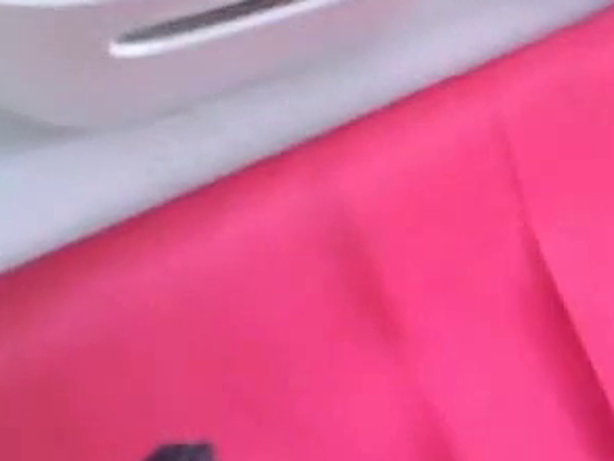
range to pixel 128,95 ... 26.6 cm
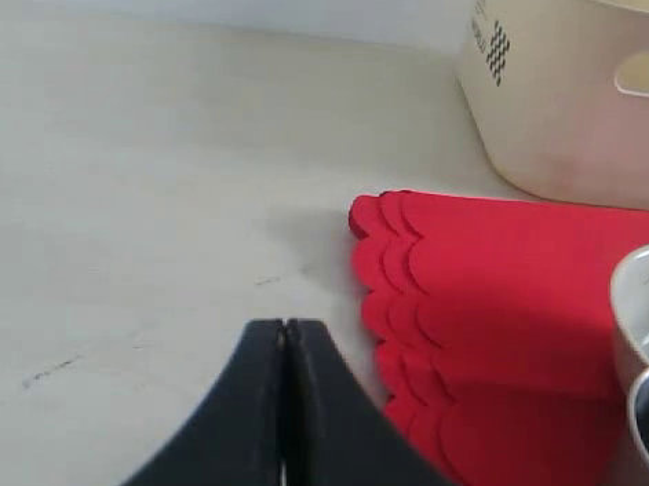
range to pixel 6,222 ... 39.3 cm
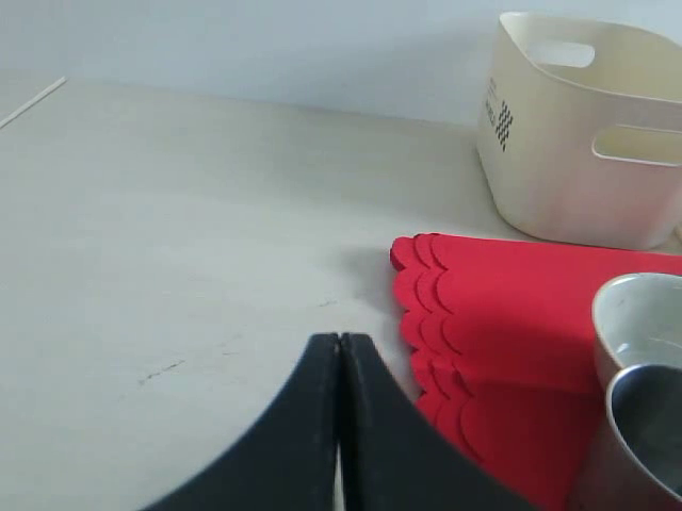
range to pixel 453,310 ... 37.6 cm
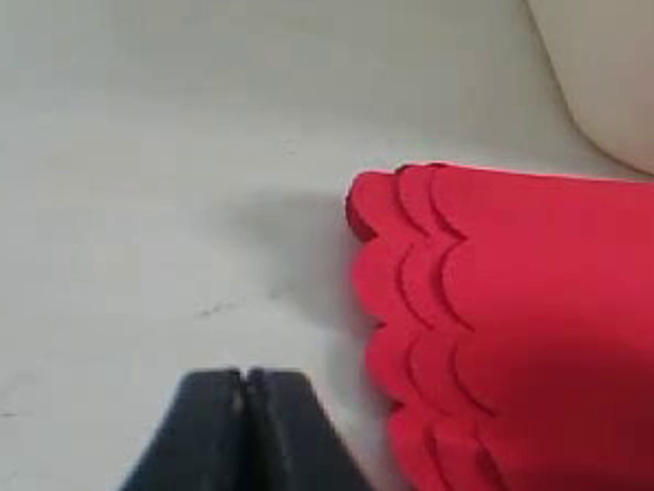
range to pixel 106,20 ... 52.8 cm
